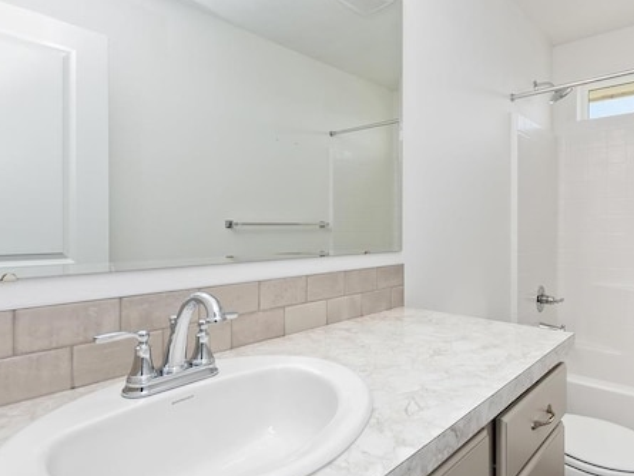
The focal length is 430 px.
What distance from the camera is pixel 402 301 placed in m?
1.41

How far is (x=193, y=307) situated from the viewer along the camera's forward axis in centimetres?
77

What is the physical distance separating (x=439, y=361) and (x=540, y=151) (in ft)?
6.62

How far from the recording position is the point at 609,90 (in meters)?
2.54

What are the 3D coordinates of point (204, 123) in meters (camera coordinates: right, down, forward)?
(-0.24, -0.25, 0.96)

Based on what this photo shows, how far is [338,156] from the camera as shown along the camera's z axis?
1.26 m

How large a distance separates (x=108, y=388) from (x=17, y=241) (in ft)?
0.89

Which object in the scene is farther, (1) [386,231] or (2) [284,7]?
(1) [386,231]

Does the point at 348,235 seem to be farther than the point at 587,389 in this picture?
No

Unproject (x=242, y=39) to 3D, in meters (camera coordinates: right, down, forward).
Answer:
(-0.17, -0.47, 1.03)

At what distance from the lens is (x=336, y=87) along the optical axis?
126 centimetres

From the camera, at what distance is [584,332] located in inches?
97.5

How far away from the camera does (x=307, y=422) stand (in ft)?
2.53

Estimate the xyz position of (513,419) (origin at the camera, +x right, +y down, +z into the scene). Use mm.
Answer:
(362, 334, 748)

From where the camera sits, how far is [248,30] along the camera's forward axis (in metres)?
1.04

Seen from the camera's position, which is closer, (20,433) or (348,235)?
(20,433)

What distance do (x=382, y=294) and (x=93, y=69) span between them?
3.06ft

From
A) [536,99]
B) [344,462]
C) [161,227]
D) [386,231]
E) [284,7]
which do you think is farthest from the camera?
[536,99]

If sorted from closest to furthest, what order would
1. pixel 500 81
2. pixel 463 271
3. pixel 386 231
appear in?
pixel 386 231
pixel 463 271
pixel 500 81

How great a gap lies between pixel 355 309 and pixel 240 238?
426mm

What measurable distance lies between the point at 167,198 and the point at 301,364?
426 millimetres

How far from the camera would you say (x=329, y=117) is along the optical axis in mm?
1239

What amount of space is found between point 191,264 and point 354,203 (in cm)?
54
